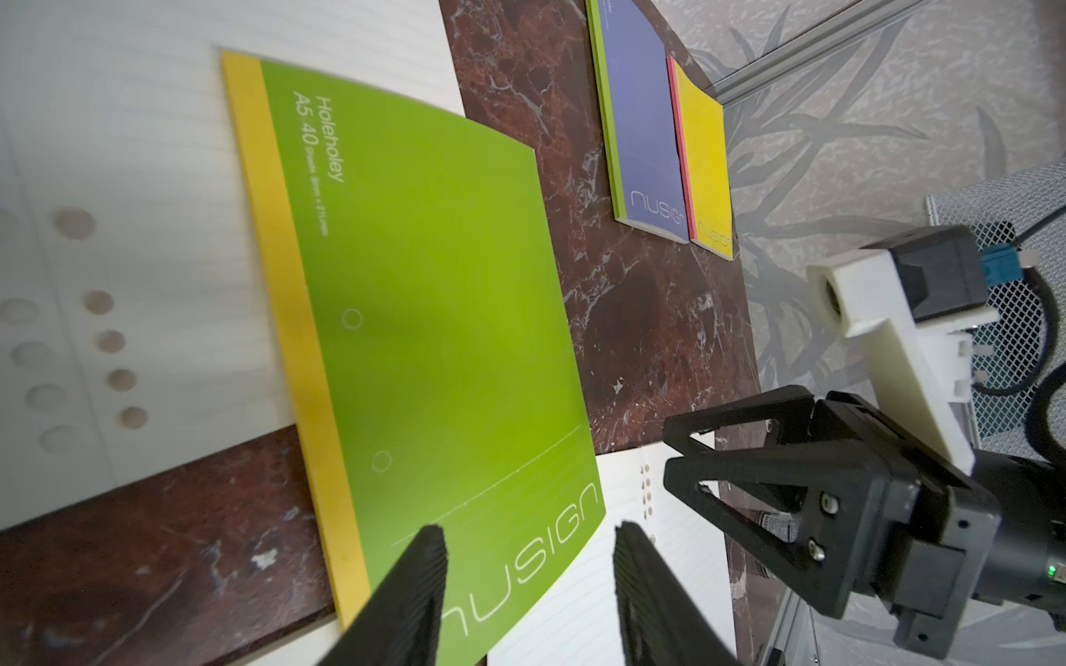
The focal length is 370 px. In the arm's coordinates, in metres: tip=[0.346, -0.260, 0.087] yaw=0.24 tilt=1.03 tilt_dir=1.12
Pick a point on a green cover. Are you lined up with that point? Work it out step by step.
Green cover: at (427, 255)
Where the gripper would land if lowered vertically: (406, 510)
Gap right in the picture ≈ -0.001 m
Gap up in the picture ≈ 0.093 m
Picture right, in the arm's axes = (cos(yaw), sin(yaw)) = (cos(0.24), sin(0.24)) = (0.971, 0.238)
Picture up, in the arm's axes = (-sin(yaw), cos(yaw)) = (-0.238, 0.971)
Move = gap right * picture right + gap up * picture up = -0.001 * (0.971, 0.238) + 0.093 * (-0.238, 0.971) = (-0.023, 0.090) m
Target = tip + move = (0.346, -0.260) + (-0.023, 0.090) = (0.323, -0.170) m
Distance to move = sqrt((-0.023)^2 + 0.090^2) = 0.093 m
Lined up (within 0.02 m)? 0.093 >= 0.02, so no
